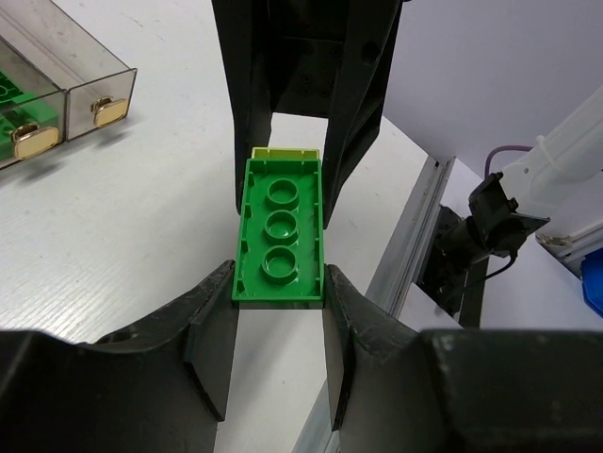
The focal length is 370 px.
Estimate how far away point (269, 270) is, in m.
0.135
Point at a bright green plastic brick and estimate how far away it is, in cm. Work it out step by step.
Position in the image: (279, 273)
Opposite edges: (240, 232), (322, 234)
Apparent size = sqrt((322 - 240)**2 + (234 - 232)**2) = 82 px
Real size ~ 3.1 cm
Distance from the camera = focal length * real size / apparent size = 370 * 3.1 / 82 = 14.0 cm
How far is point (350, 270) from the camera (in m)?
0.460
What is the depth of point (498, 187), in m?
0.462
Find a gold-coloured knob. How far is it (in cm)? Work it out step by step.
Position in the image: (107, 110)
Opposite edges: (106, 97), (114, 122)
Apparent size = sqrt((114 - 106)**2 + (122 - 97)**2) = 26 px
Real size ~ 2.5 cm
Distance from the camera = focal length * real size / apparent size = 370 * 2.5 / 26 = 35.6 cm
